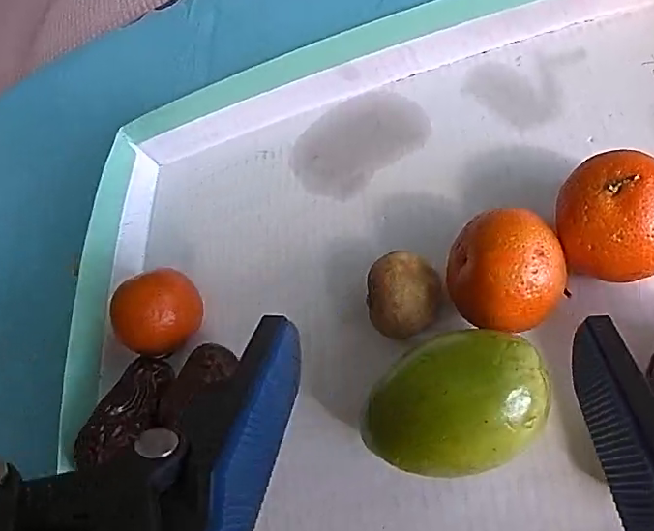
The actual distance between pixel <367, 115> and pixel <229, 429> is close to 0.181 meters.
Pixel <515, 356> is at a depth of 0.141 meters.
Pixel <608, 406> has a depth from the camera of 0.089 meters.
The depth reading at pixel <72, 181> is 0.335 meters.
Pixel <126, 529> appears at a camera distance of 0.068 meters.
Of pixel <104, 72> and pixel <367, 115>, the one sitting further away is pixel <104, 72>.
